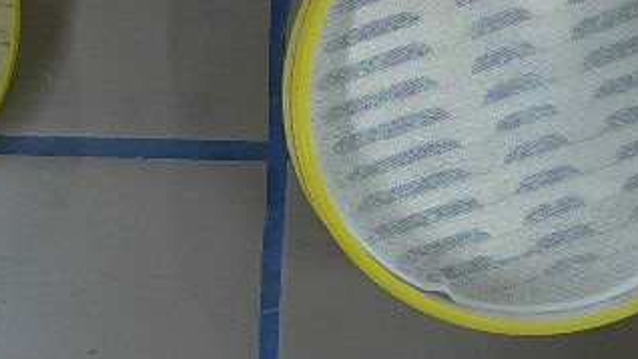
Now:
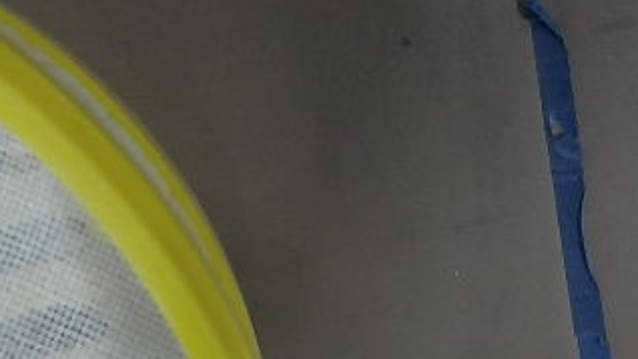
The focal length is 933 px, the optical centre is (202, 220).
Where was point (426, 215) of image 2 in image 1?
[190, 1]
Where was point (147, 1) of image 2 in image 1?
out of view
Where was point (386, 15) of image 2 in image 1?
out of view
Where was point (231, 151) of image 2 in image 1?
out of view
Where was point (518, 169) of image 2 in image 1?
out of view
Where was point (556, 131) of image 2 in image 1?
out of view
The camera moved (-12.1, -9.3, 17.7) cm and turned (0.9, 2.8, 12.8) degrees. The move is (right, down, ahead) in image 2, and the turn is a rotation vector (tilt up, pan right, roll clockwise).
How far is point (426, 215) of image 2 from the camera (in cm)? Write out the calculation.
Same point in image 1: (190, 1)
Lens distortion: small
Corrected for the turn = (190, 1) rotated by (-0.9, -2.8, -12.8) degrees = (98, 29)
Disparity in x = 98 - 426 = -328 px
Pixels from centre = 98 - 202 = -104 px
Depth = (focal length · move right - pixels from centre · move ahead) / disparity = (933 · (-12.1) - (-104) · 17.7) / (-328) = (-11289.3 - (-1840.8)) / (-328) = -9448.5 / (-328) = 28.8 cm
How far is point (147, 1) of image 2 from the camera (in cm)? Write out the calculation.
Same point in image 1: out of view, so can't triangulate
Depth by eye ≈ 27.2 cm
